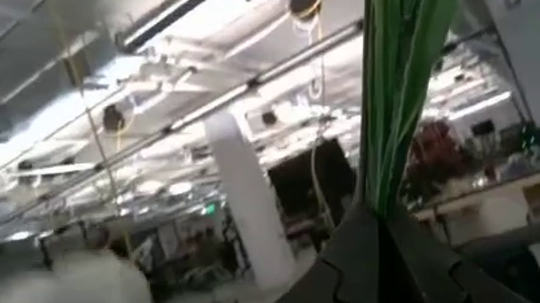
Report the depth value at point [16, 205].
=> Point [16, 205] lies at roughly 528cm from the camera.
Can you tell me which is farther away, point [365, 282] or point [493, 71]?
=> When point [365, 282] and point [493, 71] are compared by camera distance, the farther is point [493, 71].
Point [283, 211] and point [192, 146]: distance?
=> Between point [283, 211] and point [192, 146], the distance is 173cm.
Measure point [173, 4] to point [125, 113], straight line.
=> Measured point to point, point [173, 4] and point [125, 113] are 178cm apart.
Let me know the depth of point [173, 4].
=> The distance from the camera to point [173, 4] is 339cm.
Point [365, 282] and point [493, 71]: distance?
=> The 3D distance between point [365, 282] and point [493, 71] comes to 377cm.
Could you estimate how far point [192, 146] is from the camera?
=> The distance between the camera and point [192, 146] comes out to 488cm.
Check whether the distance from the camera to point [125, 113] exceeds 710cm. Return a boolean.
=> False
